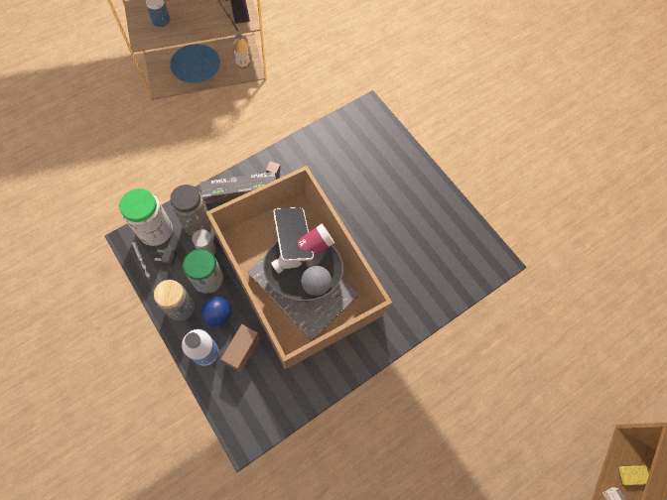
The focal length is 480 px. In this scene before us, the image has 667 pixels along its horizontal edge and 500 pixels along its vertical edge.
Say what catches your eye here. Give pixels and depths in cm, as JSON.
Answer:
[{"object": "plug", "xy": [167, 256], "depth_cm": 114.2}, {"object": "bottle", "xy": [200, 347], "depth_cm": 96.7}, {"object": "jar", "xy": [146, 216], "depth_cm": 103.6}]

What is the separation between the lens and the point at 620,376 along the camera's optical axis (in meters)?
1.975

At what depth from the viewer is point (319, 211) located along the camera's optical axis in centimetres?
120.1

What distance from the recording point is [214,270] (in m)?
1.047

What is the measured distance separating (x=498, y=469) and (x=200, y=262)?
142.4cm

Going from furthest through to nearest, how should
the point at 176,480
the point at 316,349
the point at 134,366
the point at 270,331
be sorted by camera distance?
1. the point at 134,366
2. the point at 176,480
3. the point at 316,349
4. the point at 270,331

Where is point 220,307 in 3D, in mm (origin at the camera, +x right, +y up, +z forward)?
(-251, -127, 1060)

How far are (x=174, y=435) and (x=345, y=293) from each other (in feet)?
3.536

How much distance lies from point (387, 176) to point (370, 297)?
346 mm

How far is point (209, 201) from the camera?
3.972 ft

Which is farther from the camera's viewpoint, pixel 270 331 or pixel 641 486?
pixel 641 486

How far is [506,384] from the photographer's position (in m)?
1.932

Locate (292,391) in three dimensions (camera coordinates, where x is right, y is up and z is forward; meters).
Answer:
(-0.092, -0.314, 1.066)

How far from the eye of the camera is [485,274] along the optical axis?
1200 millimetres

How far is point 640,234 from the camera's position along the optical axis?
221.7cm

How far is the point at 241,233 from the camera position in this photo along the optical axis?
3.912 ft

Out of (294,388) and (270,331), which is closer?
(270,331)

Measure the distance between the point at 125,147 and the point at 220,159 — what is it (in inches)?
17.74
